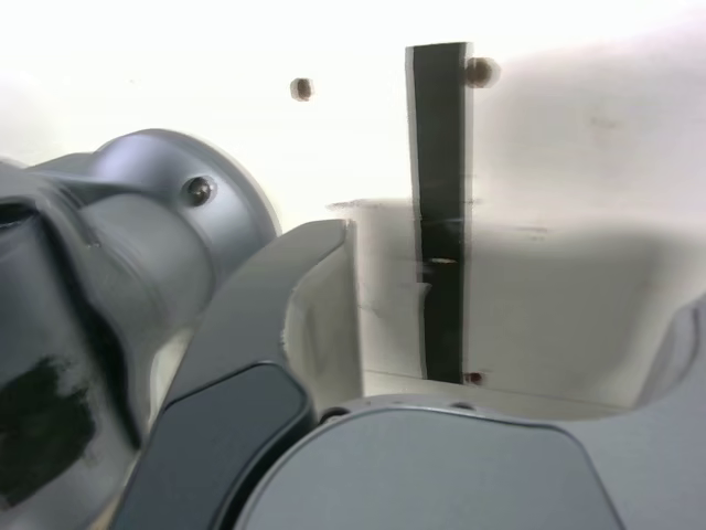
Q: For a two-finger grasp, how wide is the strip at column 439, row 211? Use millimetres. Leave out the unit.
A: 20
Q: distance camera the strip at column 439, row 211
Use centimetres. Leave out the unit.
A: 17.0
